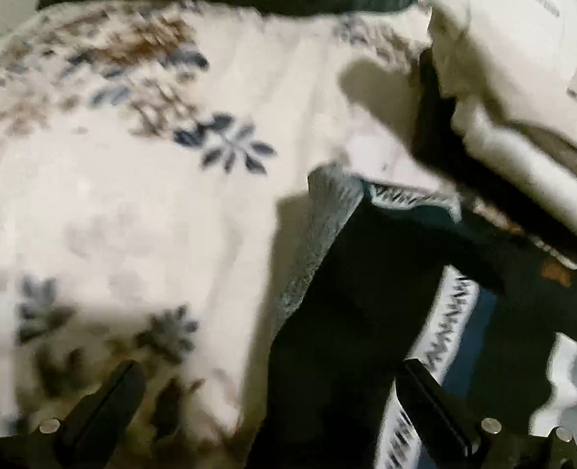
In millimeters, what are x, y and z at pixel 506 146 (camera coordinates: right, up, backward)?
(201, 88, -218)

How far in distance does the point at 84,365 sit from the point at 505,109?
1.290 ft

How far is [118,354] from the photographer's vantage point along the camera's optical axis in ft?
0.533

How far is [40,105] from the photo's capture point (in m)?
0.256

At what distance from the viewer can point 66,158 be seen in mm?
224

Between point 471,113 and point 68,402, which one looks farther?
point 471,113

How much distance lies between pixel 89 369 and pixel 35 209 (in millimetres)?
151

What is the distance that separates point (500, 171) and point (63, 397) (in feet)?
1.344

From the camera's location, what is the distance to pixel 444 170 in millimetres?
297

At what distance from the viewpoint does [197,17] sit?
38.9 centimetres

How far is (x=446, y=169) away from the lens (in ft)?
0.970

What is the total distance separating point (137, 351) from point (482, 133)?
330 millimetres

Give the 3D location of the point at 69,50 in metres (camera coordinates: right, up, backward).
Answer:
(-0.338, 0.313, -0.322)

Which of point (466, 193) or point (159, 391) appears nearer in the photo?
point (159, 391)

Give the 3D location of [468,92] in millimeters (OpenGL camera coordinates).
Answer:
(174, 142, -232)

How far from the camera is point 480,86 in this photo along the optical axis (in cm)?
21.7

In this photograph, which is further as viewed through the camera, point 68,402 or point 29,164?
point 29,164

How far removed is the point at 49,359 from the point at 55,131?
23.3 cm

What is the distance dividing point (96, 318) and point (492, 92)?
371 mm

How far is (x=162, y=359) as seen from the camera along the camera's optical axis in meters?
0.167

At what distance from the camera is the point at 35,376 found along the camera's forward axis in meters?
0.140
